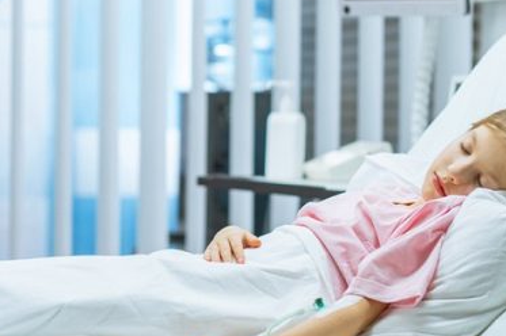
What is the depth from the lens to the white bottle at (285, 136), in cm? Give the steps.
Edges: (288, 80), (284, 180)
Real size across the line of sight ≈ 24.0 cm
Apparent size = √((288 − 284)² + (180 − 80)²) = 100 px
Focal length ≈ 1030 px
Distance from the camera = focal length × real size ÷ apparent size = 1030 × 24.0 ÷ 100 = 247.2 cm
